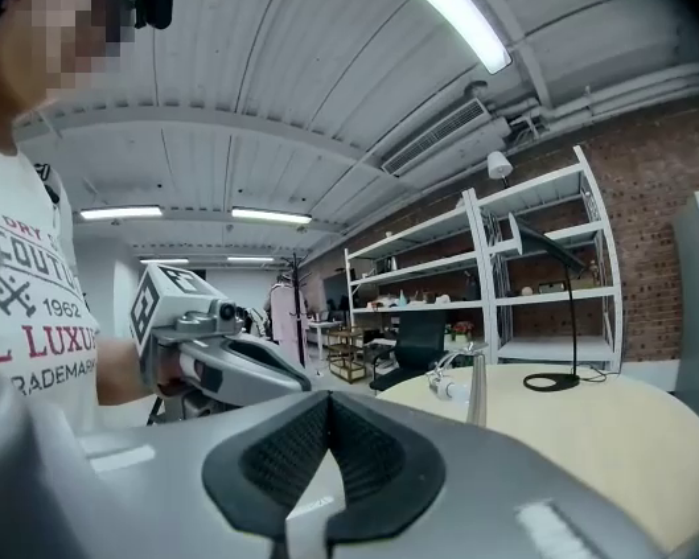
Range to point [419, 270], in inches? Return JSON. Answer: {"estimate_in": 77}
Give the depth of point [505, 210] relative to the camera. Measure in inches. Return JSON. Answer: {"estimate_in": 62}
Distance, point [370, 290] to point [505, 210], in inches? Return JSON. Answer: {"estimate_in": 85}
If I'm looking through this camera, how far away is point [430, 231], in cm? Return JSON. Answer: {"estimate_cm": 211}
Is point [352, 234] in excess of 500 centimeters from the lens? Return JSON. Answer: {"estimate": false}
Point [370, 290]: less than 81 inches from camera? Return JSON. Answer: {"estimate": false}
